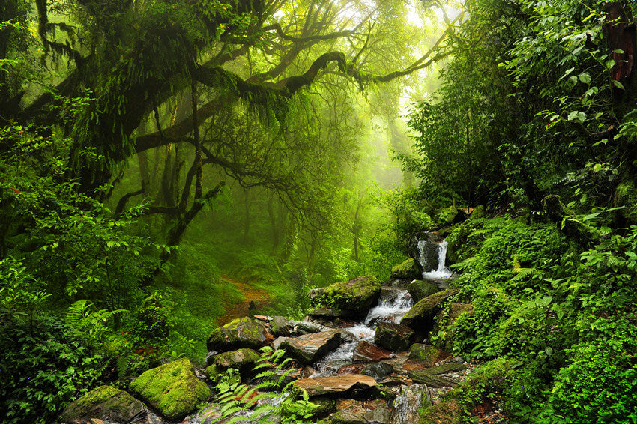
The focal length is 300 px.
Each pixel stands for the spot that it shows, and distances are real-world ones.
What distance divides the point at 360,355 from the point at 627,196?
4.90 meters

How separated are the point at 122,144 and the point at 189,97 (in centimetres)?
930

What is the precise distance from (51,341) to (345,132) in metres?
13.8

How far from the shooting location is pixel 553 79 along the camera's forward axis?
6.34 metres

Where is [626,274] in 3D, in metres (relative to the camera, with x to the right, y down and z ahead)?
(3.22, 0.65, 3.14)

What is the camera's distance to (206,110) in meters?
10.2

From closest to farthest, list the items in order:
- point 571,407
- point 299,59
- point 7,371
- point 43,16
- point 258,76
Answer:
point 571,407 < point 7,371 < point 43,16 < point 258,76 < point 299,59

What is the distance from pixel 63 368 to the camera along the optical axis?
452 cm

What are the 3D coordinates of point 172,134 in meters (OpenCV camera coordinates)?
(-4.71, -2.51, 9.70)

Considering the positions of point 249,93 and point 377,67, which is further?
point 377,67

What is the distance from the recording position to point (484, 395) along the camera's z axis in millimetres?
3494

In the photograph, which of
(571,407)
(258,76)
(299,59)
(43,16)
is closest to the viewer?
(571,407)

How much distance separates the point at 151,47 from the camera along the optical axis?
7223 mm

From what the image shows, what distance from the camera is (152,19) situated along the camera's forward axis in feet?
23.4

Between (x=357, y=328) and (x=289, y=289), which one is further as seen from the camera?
(x=289, y=289)

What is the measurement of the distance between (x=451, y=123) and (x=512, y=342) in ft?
24.8

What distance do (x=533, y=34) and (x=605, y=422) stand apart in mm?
6541

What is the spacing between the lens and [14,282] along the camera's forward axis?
4887mm

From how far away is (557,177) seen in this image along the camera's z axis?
19.7ft

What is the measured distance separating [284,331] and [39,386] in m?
4.31

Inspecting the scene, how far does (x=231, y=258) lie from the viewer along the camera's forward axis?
57.7 ft

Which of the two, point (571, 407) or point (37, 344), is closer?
point (571, 407)

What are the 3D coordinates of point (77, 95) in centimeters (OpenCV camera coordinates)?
(-612, -296, 762)
